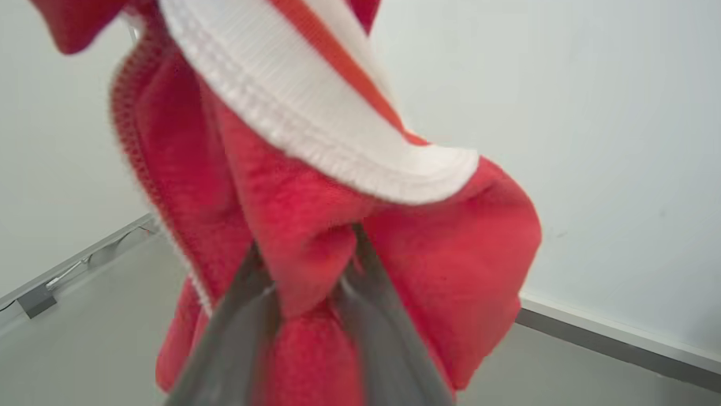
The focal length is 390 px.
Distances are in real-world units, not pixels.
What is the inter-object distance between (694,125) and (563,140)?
0.132 meters

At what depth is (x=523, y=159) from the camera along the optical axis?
56.2 centimetres

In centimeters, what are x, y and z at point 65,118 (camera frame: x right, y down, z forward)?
(-57.7, -16.7, 69.7)

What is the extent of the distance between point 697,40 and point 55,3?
0.551 metres

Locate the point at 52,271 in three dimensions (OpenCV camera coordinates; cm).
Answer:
(-65.0, 14.4, 74.0)

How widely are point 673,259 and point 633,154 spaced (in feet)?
0.501

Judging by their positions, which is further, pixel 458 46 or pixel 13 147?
pixel 13 147

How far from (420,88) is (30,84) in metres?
0.692

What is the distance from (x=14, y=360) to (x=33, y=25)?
0.598 m

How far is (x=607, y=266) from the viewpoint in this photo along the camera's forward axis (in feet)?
1.853

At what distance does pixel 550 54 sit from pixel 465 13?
0.120m

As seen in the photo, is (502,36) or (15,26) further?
(15,26)

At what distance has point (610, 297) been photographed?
0.582 meters

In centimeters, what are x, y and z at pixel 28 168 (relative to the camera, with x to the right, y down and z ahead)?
(-63.3, -6.7, 67.0)

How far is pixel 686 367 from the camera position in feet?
1.829

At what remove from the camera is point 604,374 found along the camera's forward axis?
623 mm

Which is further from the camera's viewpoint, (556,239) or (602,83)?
(556,239)

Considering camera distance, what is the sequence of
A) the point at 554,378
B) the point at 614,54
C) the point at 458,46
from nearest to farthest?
the point at 614,54 → the point at 458,46 → the point at 554,378

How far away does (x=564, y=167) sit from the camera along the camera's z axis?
1.768 feet

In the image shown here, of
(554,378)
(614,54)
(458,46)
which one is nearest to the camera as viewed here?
(614,54)

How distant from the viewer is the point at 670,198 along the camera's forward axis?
489 mm

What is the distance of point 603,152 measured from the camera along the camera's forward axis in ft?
1.659

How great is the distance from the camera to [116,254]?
2.812 ft
